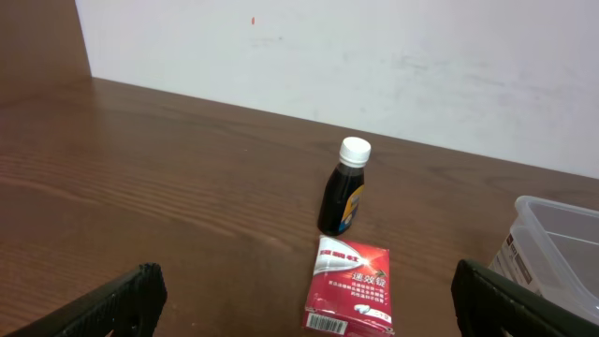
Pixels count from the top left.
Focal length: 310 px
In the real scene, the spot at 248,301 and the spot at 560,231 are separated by 0.309 meters, point to point.
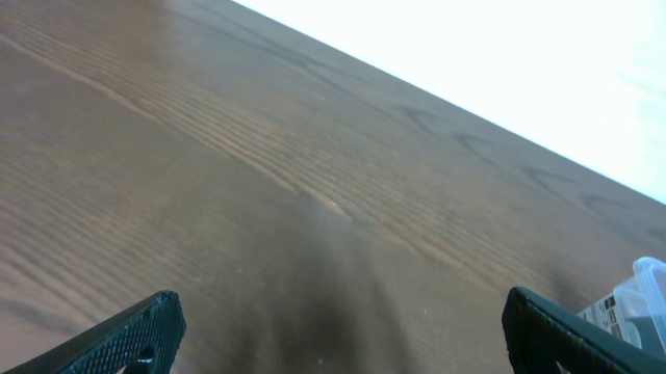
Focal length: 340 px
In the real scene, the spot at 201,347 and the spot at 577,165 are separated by 0.599 meters, point to point.
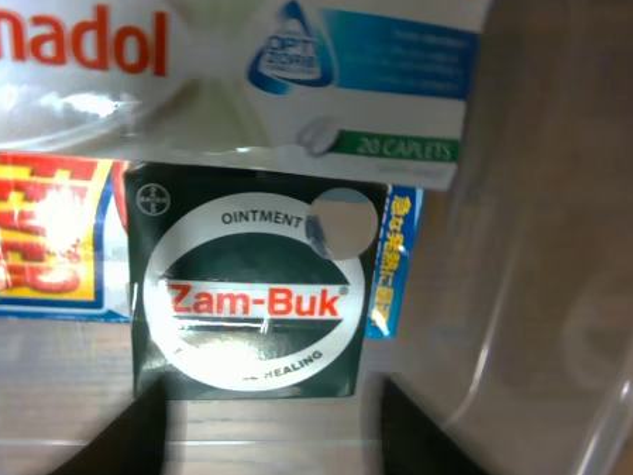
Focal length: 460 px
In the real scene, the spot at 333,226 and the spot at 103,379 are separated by 0.121 meters, point to point.
